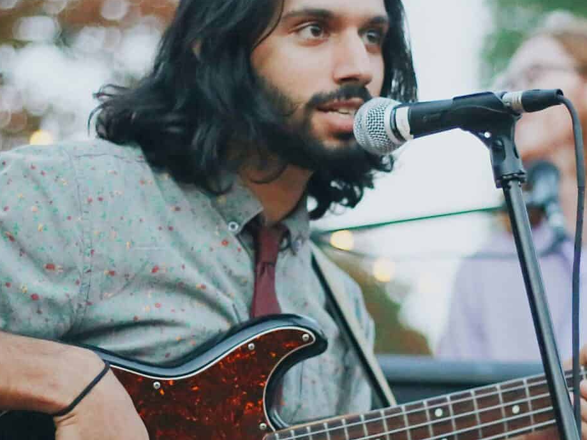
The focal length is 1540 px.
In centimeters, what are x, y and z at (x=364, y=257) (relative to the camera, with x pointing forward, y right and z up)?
(414, 19, -10)

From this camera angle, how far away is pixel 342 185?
3.16 meters

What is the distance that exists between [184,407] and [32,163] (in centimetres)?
48

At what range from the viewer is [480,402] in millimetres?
2891

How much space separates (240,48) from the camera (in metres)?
2.95

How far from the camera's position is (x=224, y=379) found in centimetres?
262

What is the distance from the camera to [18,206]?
253 cm

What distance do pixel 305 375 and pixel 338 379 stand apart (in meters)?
0.15

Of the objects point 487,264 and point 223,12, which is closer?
point 223,12

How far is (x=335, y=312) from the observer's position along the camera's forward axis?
3020 millimetres

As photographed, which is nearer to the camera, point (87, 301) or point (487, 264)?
point (87, 301)

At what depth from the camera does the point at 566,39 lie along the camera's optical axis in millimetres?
4577

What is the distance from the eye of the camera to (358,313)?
3.08m

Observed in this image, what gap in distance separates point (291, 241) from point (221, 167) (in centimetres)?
23

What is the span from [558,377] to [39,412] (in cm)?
81

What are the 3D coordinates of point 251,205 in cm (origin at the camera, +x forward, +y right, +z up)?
(282, -8, 3)

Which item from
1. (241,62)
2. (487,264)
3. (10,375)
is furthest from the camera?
(487,264)

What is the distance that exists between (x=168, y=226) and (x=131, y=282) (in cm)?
13

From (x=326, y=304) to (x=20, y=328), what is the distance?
0.71m

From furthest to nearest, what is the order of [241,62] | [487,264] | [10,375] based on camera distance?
1. [487,264]
2. [241,62]
3. [10,375]

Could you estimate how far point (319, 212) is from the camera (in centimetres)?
319

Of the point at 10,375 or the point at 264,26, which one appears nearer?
the point at 10,375

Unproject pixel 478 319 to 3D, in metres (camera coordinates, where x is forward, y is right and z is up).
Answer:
(4.28, 0.51, -0.28)
